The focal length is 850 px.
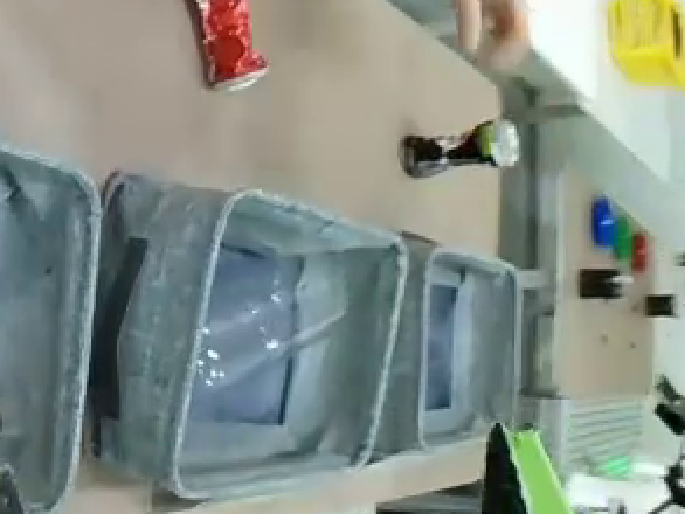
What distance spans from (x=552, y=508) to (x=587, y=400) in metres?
2.251

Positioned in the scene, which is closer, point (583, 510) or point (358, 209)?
point (358, 209)

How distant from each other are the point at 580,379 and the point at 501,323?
1.193 metres

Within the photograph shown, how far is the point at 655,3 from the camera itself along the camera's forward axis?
2.260 m

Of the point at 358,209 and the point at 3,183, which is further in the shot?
the point at 358,209

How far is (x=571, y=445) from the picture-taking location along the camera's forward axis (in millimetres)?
2130

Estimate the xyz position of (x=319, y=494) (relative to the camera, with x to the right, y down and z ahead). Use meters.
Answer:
(-0.020, 0.244, 0.853)

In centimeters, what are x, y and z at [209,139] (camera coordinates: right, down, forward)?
(-11.3, -10.1, 71.7)

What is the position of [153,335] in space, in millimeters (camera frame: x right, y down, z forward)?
(-126, 53, 556)

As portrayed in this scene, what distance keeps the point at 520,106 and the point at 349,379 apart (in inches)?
117.73

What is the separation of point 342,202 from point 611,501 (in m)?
1.437

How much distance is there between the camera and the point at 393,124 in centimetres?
99.6

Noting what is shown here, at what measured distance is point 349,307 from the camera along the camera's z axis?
2.656ft

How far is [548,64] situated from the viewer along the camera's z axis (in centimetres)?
157.8

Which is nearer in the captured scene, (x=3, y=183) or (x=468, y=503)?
(x=3, y=183)

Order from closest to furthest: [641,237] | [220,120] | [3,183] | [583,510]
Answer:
[3,183] < [220,120] < [583,510] < [641,237]

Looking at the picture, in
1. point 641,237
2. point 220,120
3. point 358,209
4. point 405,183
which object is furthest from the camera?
point 641,237

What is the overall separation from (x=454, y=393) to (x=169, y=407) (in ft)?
2.057

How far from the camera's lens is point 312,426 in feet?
2.618

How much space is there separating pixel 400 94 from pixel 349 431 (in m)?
0.432

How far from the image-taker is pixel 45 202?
1.716ft

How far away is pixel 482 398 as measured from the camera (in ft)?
3.671

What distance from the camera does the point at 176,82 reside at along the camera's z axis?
68.3cm
